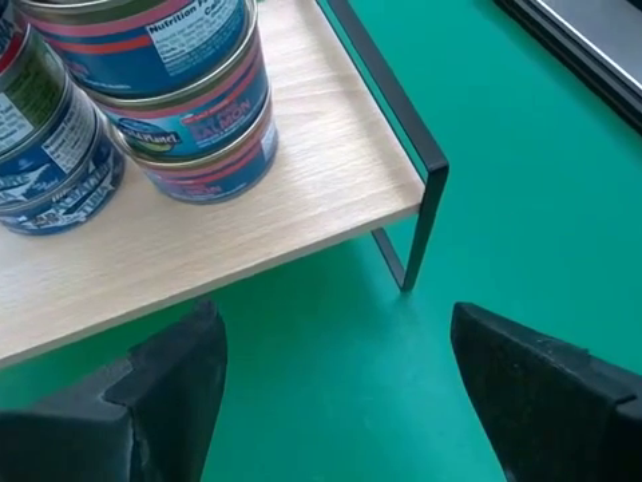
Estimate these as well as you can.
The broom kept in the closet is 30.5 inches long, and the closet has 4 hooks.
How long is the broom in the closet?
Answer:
30.5 inches
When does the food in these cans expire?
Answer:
I can't tell the expiry date from this photo.
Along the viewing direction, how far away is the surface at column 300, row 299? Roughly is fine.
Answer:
I'd estimate 38 centimetres.
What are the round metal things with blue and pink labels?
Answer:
Cans of salmon
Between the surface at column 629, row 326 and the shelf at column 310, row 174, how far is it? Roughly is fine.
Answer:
Somewhere around 28 centimetres.
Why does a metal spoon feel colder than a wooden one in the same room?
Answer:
Metal conducts heat away from your hand faster than wood does.
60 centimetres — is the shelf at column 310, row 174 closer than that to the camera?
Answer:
Yep
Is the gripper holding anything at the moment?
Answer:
No, it's empty and not touching anything.
